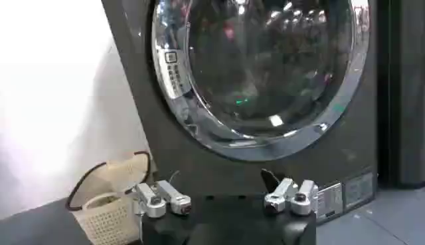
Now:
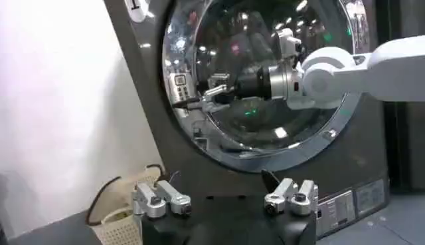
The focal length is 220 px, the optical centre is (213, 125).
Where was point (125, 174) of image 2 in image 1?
[110, 160]
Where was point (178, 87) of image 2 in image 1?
[168, 65]
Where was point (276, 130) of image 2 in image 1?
[271, 118]
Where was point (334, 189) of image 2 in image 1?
[323, 181]
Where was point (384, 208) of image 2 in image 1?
[372, 202]
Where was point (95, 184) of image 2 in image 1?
[79, 171]
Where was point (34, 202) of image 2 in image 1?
[13, 187]
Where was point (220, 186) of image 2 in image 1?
[208, 173]
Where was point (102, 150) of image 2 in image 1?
[88, 135]
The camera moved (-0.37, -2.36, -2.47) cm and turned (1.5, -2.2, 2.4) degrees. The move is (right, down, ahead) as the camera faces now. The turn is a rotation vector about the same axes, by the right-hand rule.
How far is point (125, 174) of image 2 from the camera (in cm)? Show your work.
Same point in image 1: (110, 160)
Lens distortion: small
Without the rotation = (110, 160) rotated by (-1.5, 2.2, -2.4) degrees = (121, 169)
Parallax in y = 169 − 174 = -5 px, too small to triangulate
Depth by eye ≈ 124.3 cm
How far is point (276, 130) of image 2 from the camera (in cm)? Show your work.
Same point in image 1: (271, 118)
Lens distortion: small
Without the rotation = (271, 118) rotated by (-1.5, 2.2, -2.4) degrees = (280, 121)
Parallax in y = 121 − 130 = -9 px, too small to triangulate
Depth by eye ≈ 60.9 cm
